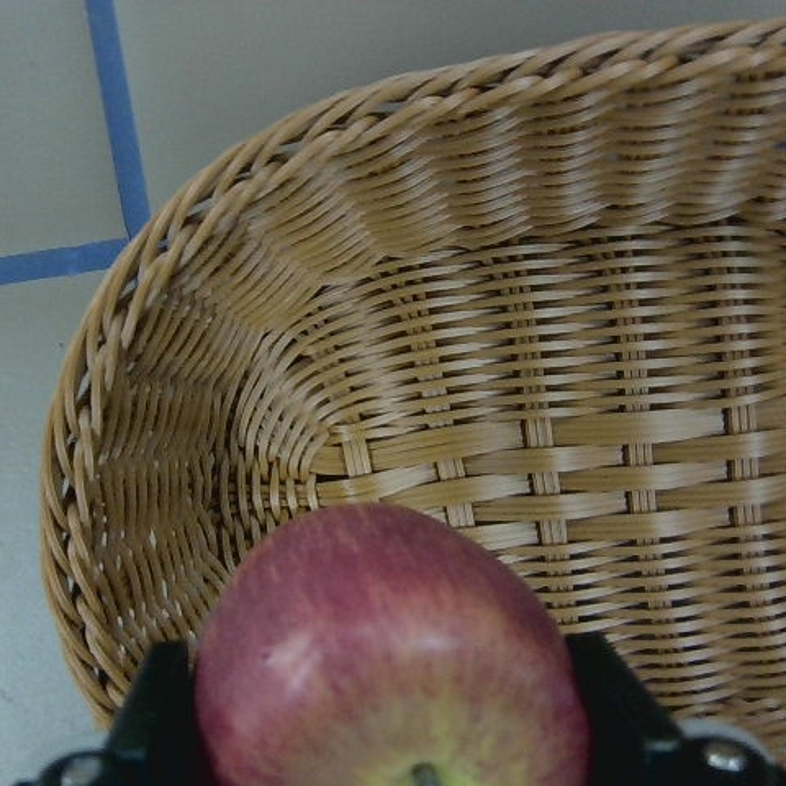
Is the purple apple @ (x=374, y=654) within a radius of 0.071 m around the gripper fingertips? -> Yep
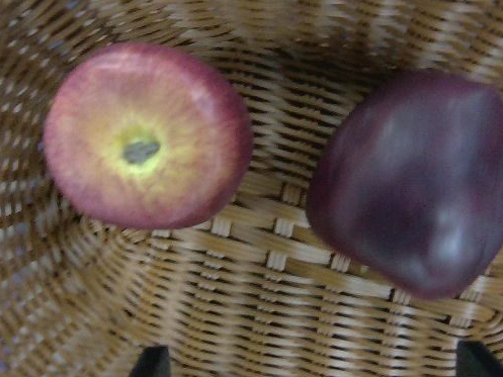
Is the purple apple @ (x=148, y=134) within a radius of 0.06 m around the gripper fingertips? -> Nope
